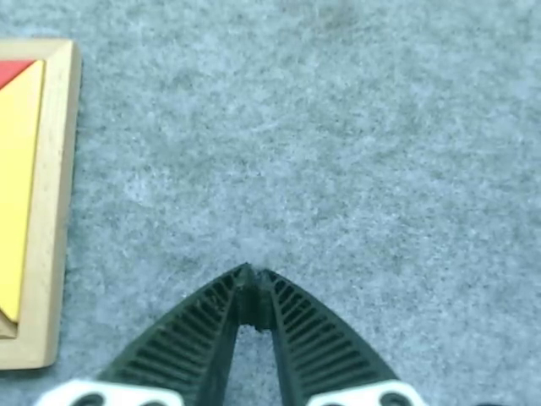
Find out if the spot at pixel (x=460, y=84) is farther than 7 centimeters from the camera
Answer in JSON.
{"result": true}
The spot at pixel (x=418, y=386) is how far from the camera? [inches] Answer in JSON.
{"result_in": 5.3}
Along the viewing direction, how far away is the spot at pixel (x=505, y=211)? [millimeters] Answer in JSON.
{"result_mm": 150}
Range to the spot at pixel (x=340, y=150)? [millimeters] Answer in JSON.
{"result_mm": 153}
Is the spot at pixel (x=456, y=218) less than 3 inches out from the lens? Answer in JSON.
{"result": false}
